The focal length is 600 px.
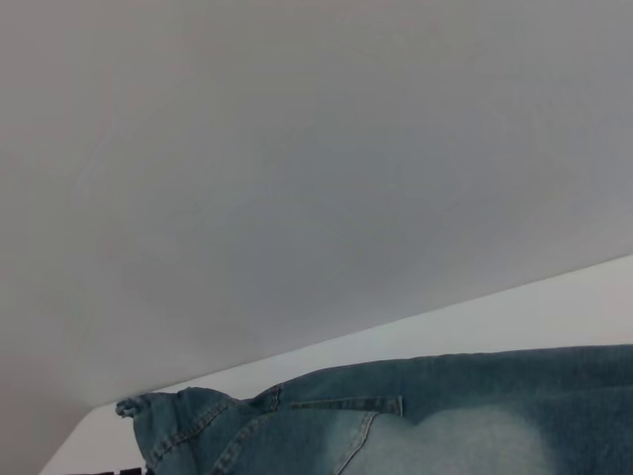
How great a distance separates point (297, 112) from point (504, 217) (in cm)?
16.1

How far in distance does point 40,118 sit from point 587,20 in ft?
1.26

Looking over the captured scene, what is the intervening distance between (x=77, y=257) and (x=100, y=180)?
112 millimetres

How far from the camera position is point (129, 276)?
1.889ft

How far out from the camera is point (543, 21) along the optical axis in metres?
0.32

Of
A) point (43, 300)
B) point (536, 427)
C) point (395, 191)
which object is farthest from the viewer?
point (43, 300)

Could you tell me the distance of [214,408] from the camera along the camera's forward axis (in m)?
0.47

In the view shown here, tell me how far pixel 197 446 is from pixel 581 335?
0.28m

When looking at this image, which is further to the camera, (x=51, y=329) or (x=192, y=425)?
(x=51, y=329)

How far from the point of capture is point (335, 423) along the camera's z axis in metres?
0.42

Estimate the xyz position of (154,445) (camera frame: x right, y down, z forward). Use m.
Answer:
(-0.125, 0.153, 0.447)

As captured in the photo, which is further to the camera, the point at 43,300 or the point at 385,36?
the point at 43,300

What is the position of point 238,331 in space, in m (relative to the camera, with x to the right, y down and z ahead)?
(-0.085, 0.093, 0.602)

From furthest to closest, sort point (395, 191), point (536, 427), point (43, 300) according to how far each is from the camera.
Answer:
point (43, 300)
point (395, 191)
point (536, 427)

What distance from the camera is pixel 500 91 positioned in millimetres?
357

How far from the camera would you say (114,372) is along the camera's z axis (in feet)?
2.34

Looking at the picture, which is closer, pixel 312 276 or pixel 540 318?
pixel 540 318

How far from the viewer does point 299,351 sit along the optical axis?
58.8cm

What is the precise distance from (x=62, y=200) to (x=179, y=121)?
0.15 m

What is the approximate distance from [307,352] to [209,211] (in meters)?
0.18

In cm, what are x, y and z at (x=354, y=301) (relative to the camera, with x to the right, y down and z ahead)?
(2.8, 5.5, 52.5)

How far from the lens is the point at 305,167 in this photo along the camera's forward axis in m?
0.44

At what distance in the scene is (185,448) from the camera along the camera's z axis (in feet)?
1.47
